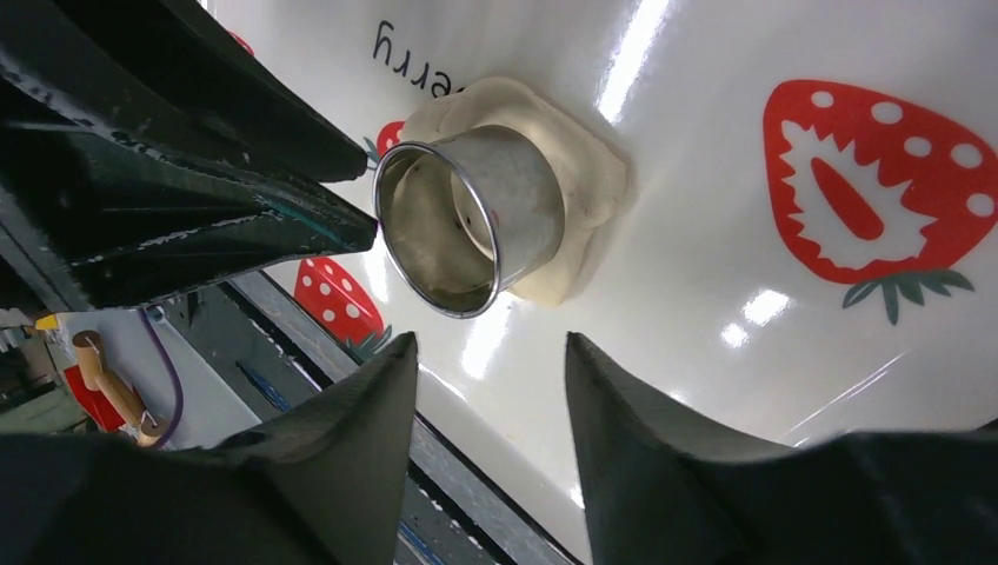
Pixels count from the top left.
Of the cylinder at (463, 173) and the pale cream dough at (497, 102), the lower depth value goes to the cylinder.
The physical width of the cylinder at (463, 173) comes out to 6.6 cm.
